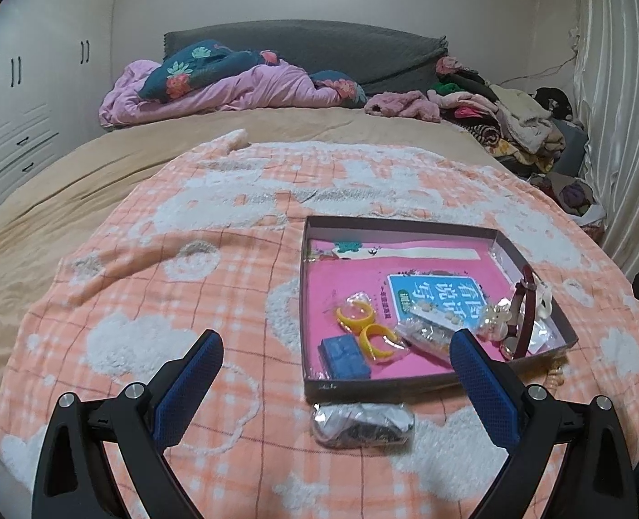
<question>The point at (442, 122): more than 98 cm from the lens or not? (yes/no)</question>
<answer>yes</answer>
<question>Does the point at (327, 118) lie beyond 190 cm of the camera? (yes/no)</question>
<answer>no</answer>
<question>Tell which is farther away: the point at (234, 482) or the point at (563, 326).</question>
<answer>point at (563, 326)</answer>
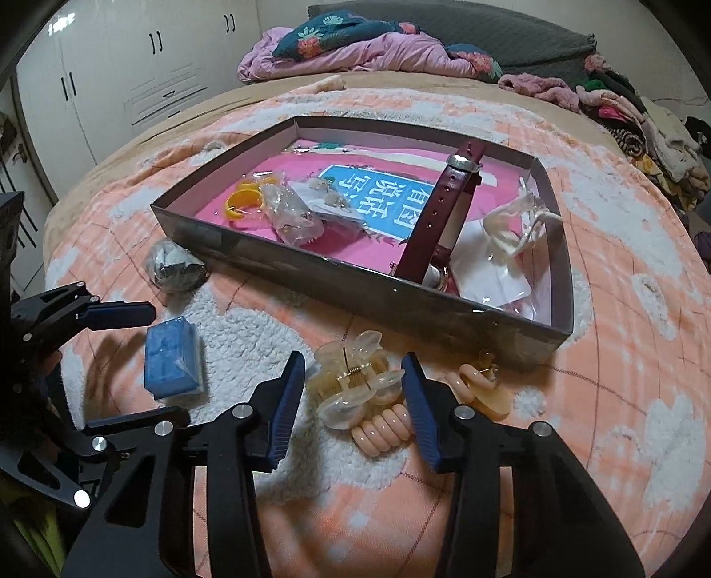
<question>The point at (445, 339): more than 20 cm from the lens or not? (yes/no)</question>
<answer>no</answer>
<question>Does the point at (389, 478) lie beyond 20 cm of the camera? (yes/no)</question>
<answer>no</answer>
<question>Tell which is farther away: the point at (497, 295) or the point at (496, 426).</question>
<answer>point at (497, 295)</answer>
